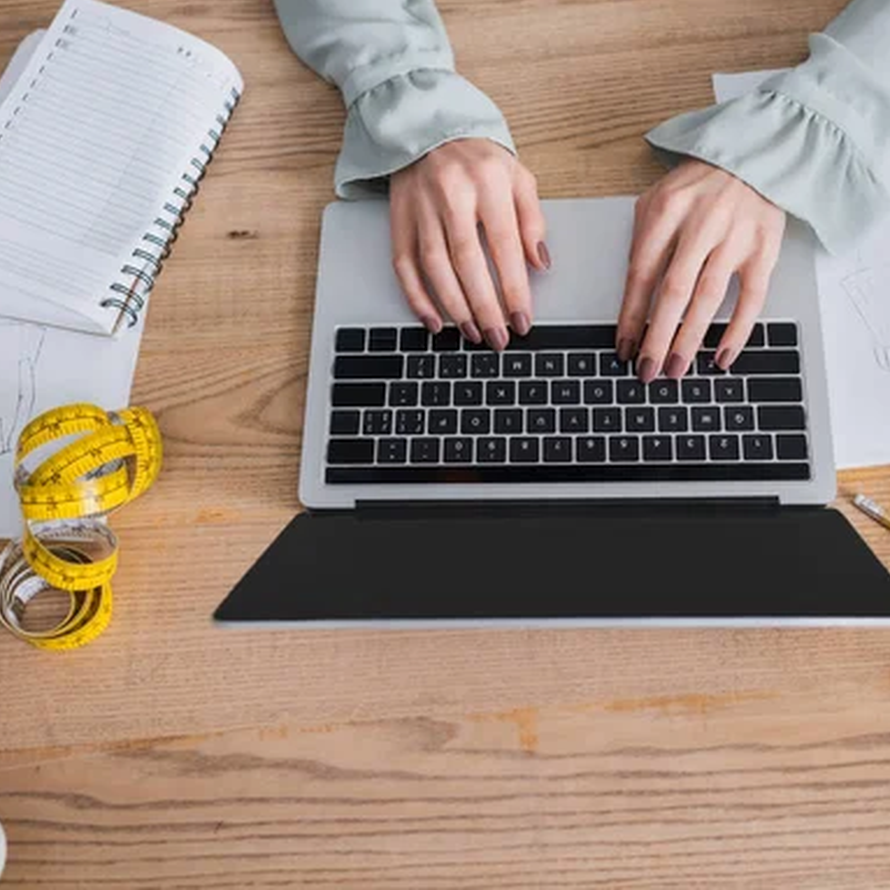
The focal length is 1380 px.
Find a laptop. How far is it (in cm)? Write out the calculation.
Position in the image: (558, 463)
Opposite edges: (307, 442), (830, 484)
Span in the image = √((830 − 307)² + (484 − 442)²) = 525 px
Actual span ≈ 29.4 cm
Distance from the camera = focal length × actual span ÷ span in the image = 1380 × 29.4 ÷ 525 = 77.3 cm
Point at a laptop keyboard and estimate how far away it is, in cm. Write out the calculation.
Position in the image: (563, 410)
Opposite edges: (335, 405), (805, 414)
Span in the image = √((805 − 335)² + (414 − 405)²) = 470 px
Actual span ≈ 26.7 cm
Distance from the camera = focal length × actual span ÷ span in the image = 1380 × 26.7 ÷ 470 = 78.4 cm
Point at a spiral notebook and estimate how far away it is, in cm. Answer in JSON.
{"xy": [77, 177], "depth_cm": 86.4}
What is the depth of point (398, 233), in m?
0.841
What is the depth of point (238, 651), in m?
0.759
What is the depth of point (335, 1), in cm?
87.8
